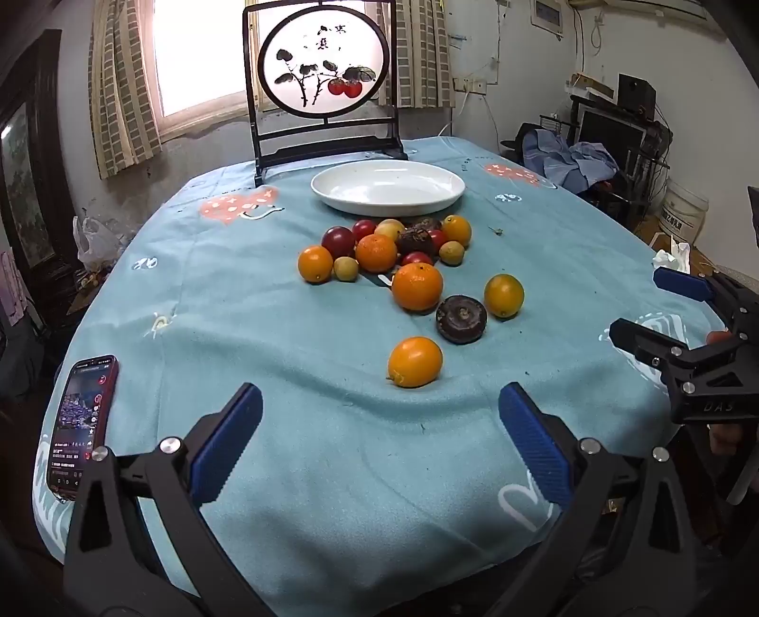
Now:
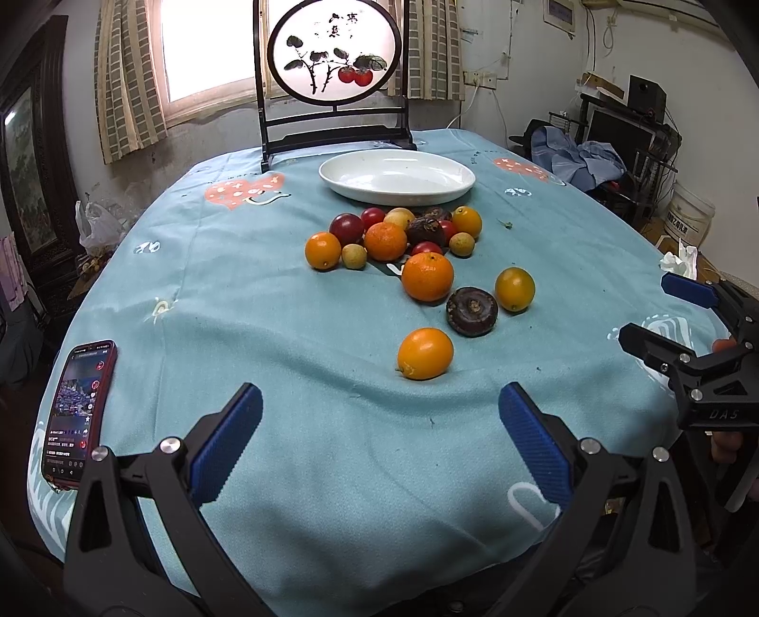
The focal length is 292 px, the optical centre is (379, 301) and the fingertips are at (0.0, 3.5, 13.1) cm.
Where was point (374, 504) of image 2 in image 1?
[368, 508]
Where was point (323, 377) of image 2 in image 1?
[317, 387]
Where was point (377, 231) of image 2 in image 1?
[368, 243]
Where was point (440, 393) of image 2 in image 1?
[430, 400]
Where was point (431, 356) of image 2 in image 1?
[420, 364]
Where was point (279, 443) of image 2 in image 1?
[276, 450]
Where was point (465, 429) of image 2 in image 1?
[455, 434]
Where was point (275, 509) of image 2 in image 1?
[273, 514]
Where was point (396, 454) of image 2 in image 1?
[389, 459]
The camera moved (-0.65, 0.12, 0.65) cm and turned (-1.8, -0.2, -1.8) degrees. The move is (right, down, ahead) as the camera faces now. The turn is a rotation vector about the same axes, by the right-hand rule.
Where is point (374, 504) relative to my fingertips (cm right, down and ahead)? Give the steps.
Match in image 1: (368, 508)
Lens distortion: too large to triangulate
Depth ≈ 12.4 cm
Right of the camera ≈ -0.2 cm
Down from the camera ≈ 10.5 cm
From the fingertips = (right, down, depth) - fingertips = (-0.2, 10.5, 12.4) - (0.0, 3.5, 13.1) = (-0.2, 7.0, -0.7) cm
Between the fingers? no
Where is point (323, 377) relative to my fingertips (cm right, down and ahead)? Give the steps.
Match in image 1: (317, 387)
Lens distortion: small
Corrected for the turn = (317, 387) rotated by (1.8, 0.2, 1.8) degrees = (316, 375)
Disparity in x = 316 - 323 = -7 px, too small to triangulate
Depth ≈ 19.2 cm
Right of the camera ≈ -3.8 cm
Down from the camera ≈ 5.2 cm
From the fingertips = (right, down, depth) - fingertips = (-3.8, 5.2, 19.2) - (0.0, 3.5, 13.1) = (-3.8, 1.7, 6.1) cm
Between the fingers? no
